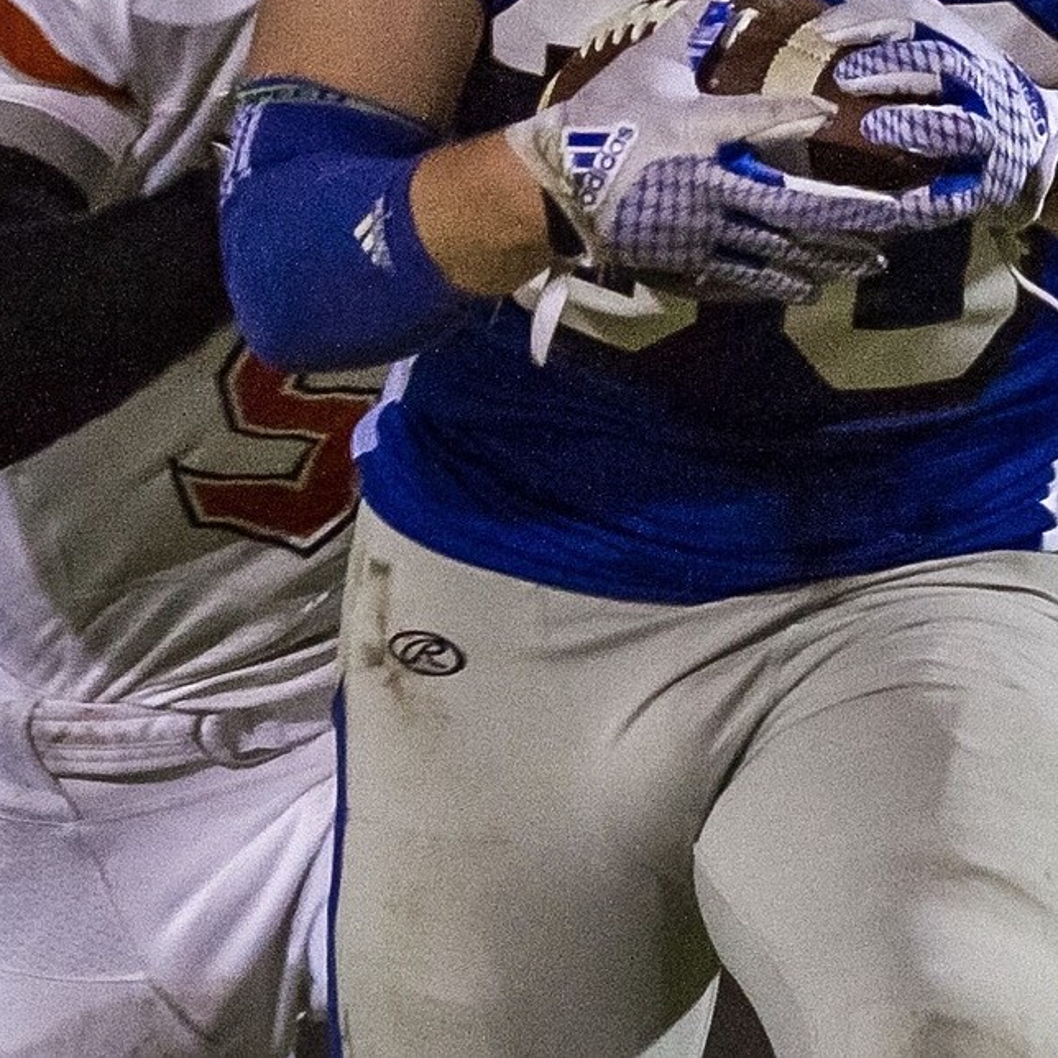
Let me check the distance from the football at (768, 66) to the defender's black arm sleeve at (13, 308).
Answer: I'd say 0.66 m.
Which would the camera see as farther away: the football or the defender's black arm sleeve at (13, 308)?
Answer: My answer is the defender's black arm sleeve.
